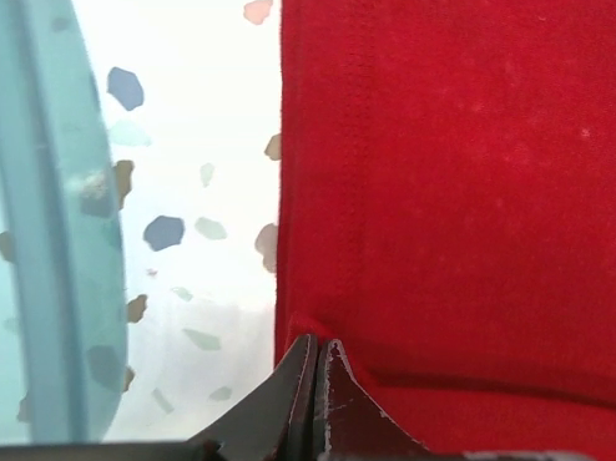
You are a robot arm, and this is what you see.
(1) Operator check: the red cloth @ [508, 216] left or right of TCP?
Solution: For the red cloth @ [508, 216], it's right.
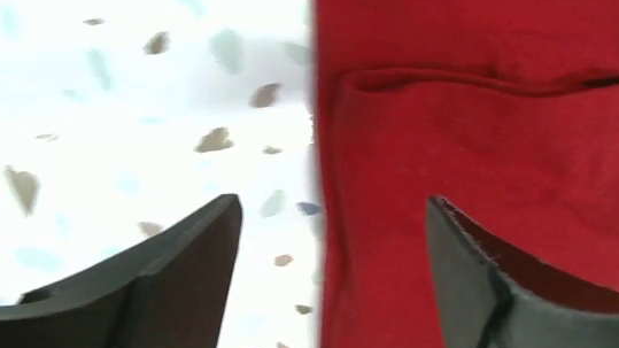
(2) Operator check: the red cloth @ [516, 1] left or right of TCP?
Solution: For the red cloth @ [516, 1], it's right.
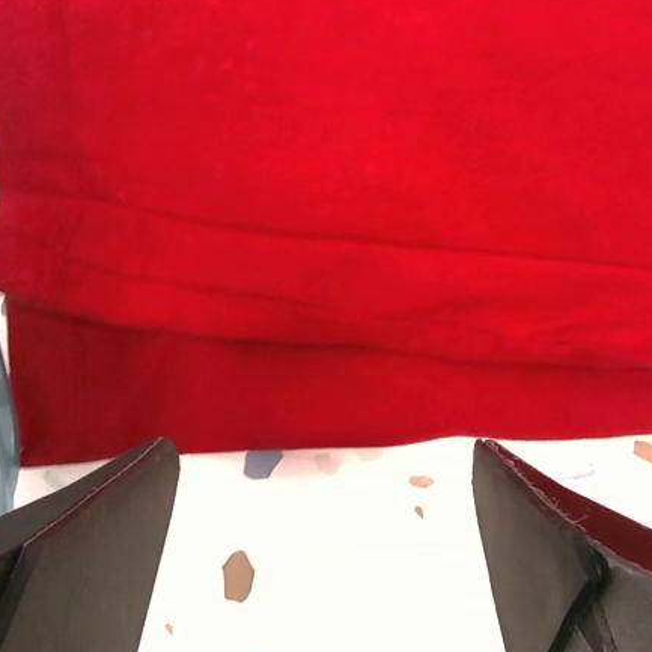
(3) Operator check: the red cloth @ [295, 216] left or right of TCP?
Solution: For the red cloth @ [295, 216], it's left.
